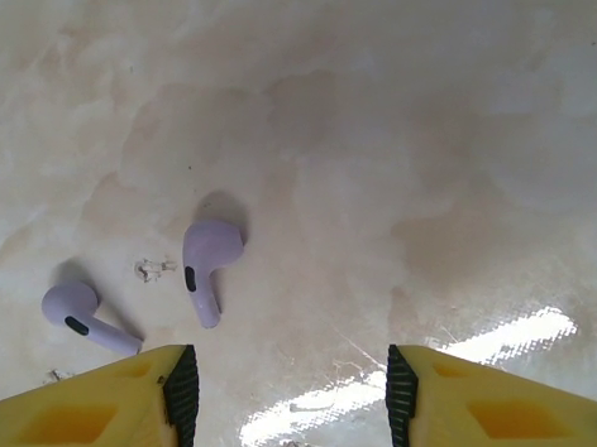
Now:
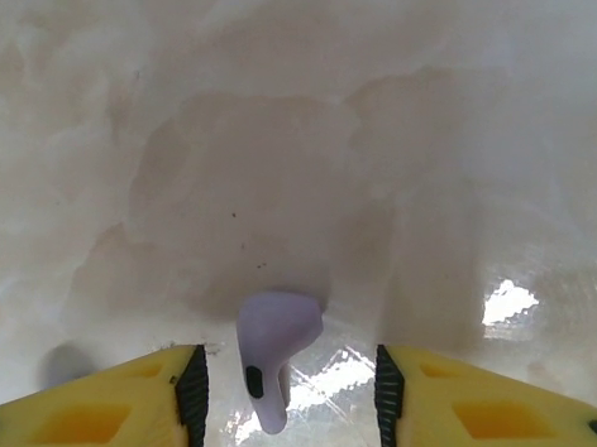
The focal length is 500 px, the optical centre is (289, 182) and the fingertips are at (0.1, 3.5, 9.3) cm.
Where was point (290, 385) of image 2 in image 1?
[223, 293]
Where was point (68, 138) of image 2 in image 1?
[85, 110]
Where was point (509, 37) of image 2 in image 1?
[370, 50]
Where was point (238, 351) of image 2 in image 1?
[182, 259]
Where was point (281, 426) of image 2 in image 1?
[215, 321]
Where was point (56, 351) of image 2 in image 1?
[67, 261]
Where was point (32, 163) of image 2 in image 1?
[61, 126]
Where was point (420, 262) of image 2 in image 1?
[313, 205]
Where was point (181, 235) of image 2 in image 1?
[155, 180]
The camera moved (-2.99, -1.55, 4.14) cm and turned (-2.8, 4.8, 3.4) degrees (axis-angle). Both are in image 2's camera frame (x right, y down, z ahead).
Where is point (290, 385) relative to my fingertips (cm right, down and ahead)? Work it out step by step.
Same point in image 1: (223, 293)
Lens distortion: small
Corrected for the turn = (223, 293) rotated by (2.8, -4.8, -3.4) degrees = (187, 274)
Disparity in y = 274 - 385 = -111 px
Pixels from centre = 274 - 182 = 92 px
Depth = (focal length * move down - pixels from centre * move ahead) / disparity = (500 * (-1.55) - 92 * 4.14) / (-111) = (-775 - 380.88) / (-111) = -1155.88 / (-111) = 10.4 cm
Right of the camera = (x - centre x) * depth / focal length = (290 - 289) * 10.4 / 500 = 0.0 cm
Down from the camera = (y - centre y) * depth / focal length = (385 - 182) * 10.4 / 500 = 4.2 cm
From the fingertips = (right, down, depth) - fingertips = (0.0, 4.2, 10.4) - (0.1, 3.5, 9.3) = (-0.1, 0.7, 1.1) cm
Between the fingers? maybe
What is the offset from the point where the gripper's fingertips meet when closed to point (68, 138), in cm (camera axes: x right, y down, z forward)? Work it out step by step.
Same point in image 1: (85, 110)
Lens distortion: small
Corrected for the turn = (85, 110) rotated by (2.8, -4.8, -3.4) degrees = (28, 96)
Disparity in y = 96 - 138 = -42 px
Pixels from centre = 96 - 182 = -86 px
Depth = (focal length * move down - pixels from centre * move ahead) / disparity = (500 * (-1.55) - (-86) * 4.14) / (-42) = (-775 - (-356.04)) / (-42) = -418.96 / (-42) = 10.0 cm
Right of the camera = (x - centre x) * depth / focal length = (68 - 289) * 10.0 / 500 = -4.4 cm
Down from the camera = (y - centre y) * depth / focal length = (138 - 182) * 10.0 / 500 = -0.9 cm
From the fingertips = (right, down, depth) - fingertips = (-4.4, -0.9, 10.0) - (0.1, 3.5, 9.3) = (-4.5, -4.4, 0.7) cm
Between the fingers? no
